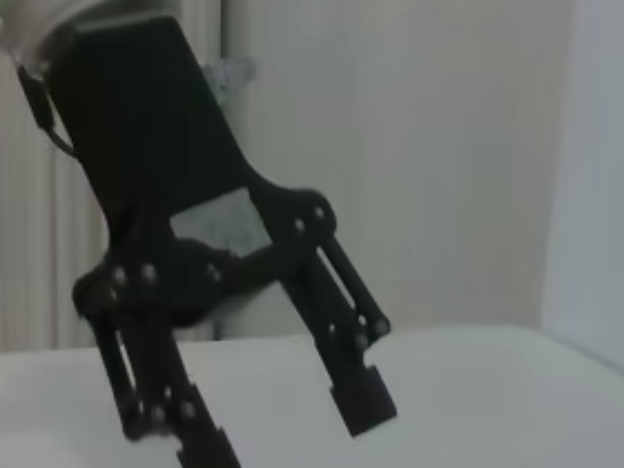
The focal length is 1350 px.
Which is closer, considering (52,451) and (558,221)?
(52,451)

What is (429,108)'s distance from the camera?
137.0cm

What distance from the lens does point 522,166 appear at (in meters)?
1.203

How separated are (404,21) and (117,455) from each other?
0.899m

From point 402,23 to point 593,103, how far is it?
2.091 feet

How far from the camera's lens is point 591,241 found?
807mm

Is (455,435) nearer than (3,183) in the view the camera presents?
Yes

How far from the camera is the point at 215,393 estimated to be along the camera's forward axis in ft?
2.250

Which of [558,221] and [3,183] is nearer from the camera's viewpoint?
[558,221]

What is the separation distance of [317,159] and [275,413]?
101.3cm

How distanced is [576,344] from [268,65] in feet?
3.495

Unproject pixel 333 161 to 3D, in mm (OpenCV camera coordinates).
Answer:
(25, -87, 1614)

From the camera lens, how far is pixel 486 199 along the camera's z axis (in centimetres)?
126.1

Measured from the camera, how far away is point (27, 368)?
710 mm

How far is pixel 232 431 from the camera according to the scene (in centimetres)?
63.6

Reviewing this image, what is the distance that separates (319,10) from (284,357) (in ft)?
3.114

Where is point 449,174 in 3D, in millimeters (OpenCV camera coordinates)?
(134, -58, 1332)

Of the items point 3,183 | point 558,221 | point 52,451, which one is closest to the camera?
point 52,451

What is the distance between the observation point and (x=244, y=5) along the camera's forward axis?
1.918 metres

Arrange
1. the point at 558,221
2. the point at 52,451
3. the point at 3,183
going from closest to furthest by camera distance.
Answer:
the point at 52,451, the point at 558,221, the point at 3,183

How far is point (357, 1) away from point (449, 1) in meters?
0.229

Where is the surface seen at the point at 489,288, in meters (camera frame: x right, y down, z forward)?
(0.164, 0.051, 1.261)

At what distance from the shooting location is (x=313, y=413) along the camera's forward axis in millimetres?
668
